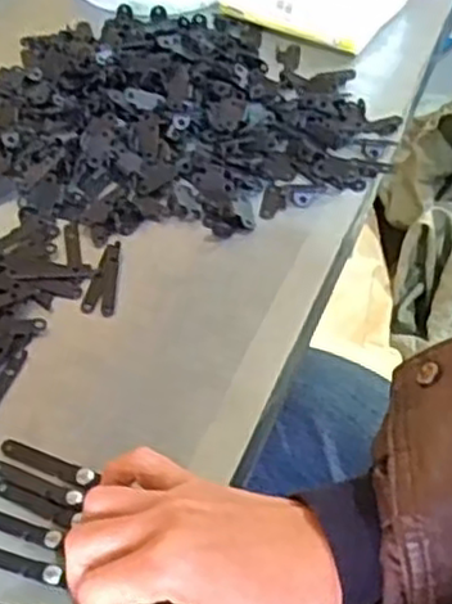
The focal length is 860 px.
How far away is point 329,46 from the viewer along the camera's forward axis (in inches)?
25.16

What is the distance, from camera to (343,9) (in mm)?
620

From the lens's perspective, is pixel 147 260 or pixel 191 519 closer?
pixel 191 519

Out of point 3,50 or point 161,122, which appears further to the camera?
point 3,50

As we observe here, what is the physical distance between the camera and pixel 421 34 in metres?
0.656

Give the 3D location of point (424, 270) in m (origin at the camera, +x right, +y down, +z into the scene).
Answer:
(0.329, -0.052, 1.427)

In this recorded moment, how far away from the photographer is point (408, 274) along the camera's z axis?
4.699ft

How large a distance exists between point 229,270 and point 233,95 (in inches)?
6.00

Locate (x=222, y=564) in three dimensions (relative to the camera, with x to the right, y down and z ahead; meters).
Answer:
(-0.001, 0.101, 0.328)

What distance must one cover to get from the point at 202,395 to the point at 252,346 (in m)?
0.040

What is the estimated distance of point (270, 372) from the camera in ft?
1.499

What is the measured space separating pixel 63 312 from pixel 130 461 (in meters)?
0.143

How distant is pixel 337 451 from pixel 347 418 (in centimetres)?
2.5

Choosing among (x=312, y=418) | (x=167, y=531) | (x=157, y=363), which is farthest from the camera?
(x=312, y=418)

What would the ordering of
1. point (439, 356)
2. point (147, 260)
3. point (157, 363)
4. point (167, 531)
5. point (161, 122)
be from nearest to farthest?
point (167, 531)
point (439, 356)
point (157, 363)
point (147, 260)
point (161, 122)

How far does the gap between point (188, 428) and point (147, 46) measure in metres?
0.316

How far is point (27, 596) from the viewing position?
0.386 m

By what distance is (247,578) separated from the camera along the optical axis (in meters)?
0.329

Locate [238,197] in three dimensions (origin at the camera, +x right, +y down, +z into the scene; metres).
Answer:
(0.008, -0.065, 0.540)

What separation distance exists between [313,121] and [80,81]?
0.169m

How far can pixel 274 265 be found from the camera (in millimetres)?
510

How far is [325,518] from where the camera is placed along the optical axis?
0.349 metres

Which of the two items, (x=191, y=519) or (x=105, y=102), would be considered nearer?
(x=191, y=519)
